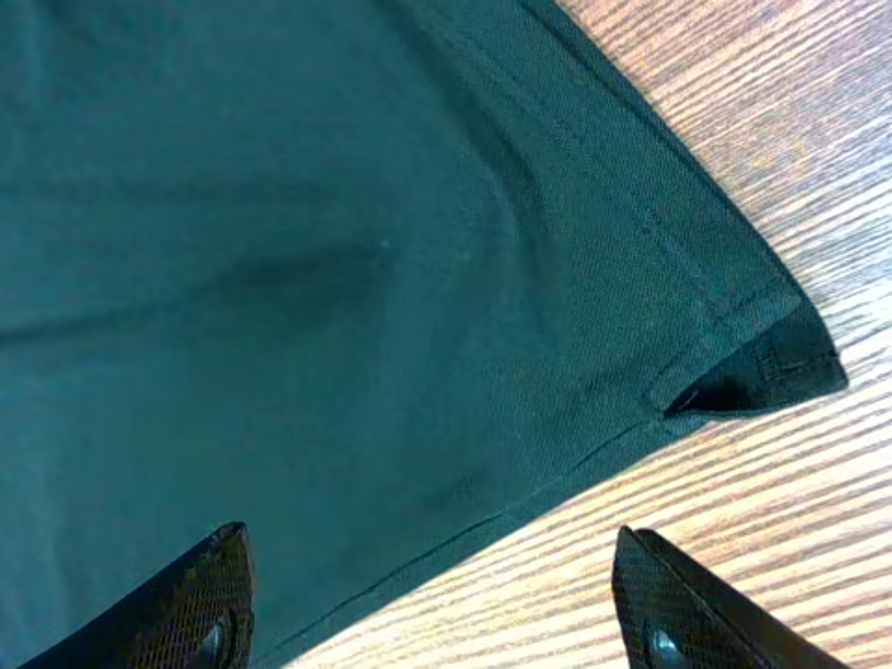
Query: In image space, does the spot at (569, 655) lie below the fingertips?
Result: yes
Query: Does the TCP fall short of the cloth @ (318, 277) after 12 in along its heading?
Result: no
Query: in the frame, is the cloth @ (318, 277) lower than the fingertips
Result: no
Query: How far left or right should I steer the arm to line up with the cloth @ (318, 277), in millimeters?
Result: left 44 mm
